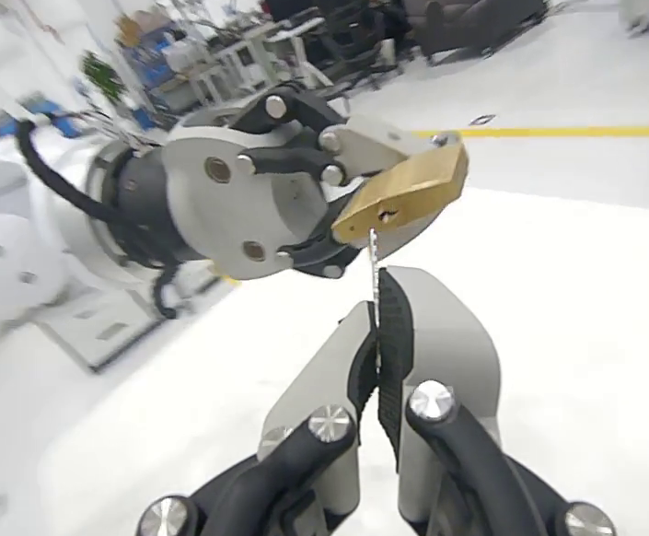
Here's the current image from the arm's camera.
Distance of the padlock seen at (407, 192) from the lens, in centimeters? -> 15.1 cm
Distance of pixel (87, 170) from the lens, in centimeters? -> 23.4 cm
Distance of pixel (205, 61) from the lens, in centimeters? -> 532.3 cm
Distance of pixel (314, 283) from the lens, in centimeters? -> 56.4 cm
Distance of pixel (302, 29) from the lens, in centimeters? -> 428.2 cm
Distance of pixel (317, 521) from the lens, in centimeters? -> 8.1 cm
